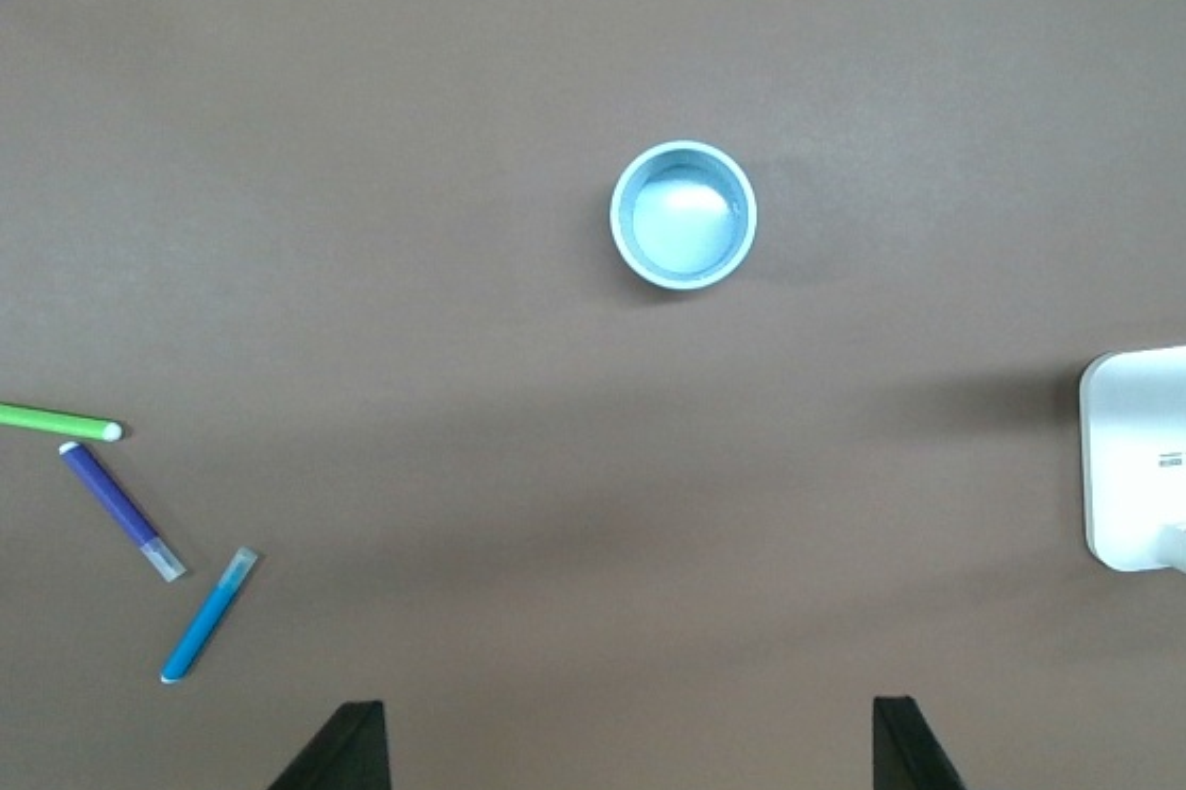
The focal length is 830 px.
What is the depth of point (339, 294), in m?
0.615
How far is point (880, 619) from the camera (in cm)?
64.8
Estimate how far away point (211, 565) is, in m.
0.656
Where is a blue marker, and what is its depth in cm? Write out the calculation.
Position in the image: (88, 468)
Opposite edges: (67, 443), (179, 576)
Apparent size = √((179 − 67)² + (576 − 443)²) = 174 px
True size ≈ 13.2 cm
Distance from the camera = focal length × true size ÷ apparent size = 830 × 13.2 ÷ 174 = 63.0 cm
